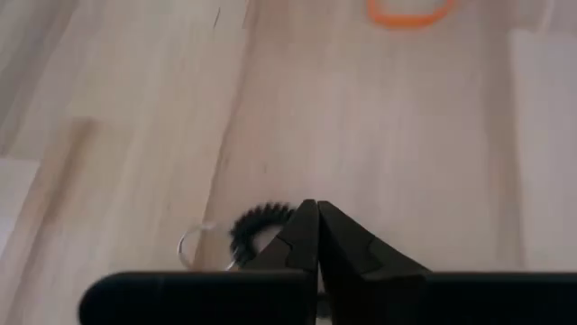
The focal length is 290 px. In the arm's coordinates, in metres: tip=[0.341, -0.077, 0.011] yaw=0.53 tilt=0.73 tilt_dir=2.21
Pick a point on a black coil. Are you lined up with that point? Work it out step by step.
Black coil: pixel (270, 217)
Spot straight below the gripper: (318, 225)
Error right in the picture ≈ -0.021 m
Error up in the picture ≈ 0.003 m
Picture right, in the arm's axes = (cos(yaw), sin(yaw)) = (cos(0.53), sin(0.53)) = (0.863, 0.506)
Picture up, in the arm's axes = (-sin(yaw), cos(yaw)) = (-0.506, 0.863)
Move = error right × picture right + error up × picture up = -0.021 × (0.863, 0.506) + 0.003 × (-0.506, 0.863) = (-0.020, -0.008) m
Target = tip + move = (0.341, -0.077) + (-0.020, -0.008) = (0.321, -0.085) m
Length of the move = √((-0.020)² + (-0.008)²) = 0.022 m
Lined up (within 0.02 m)? 0.022 ≥ 0.02, so no
